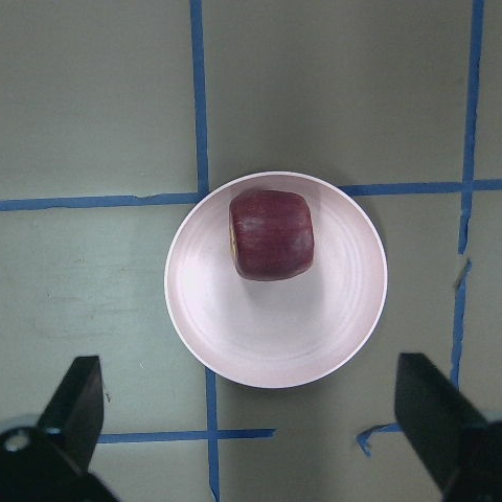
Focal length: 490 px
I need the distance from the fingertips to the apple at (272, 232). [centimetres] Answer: I'd put it at 23.1 cm.
